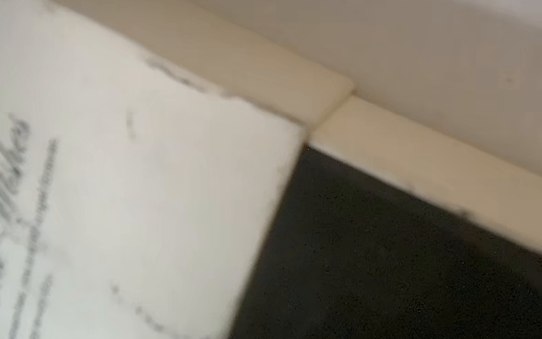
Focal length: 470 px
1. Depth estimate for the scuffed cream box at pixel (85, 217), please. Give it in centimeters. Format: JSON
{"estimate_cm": 7.9}
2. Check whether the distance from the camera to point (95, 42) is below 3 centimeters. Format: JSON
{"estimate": false}
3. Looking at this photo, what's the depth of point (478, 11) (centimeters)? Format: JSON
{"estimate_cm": 8.1}
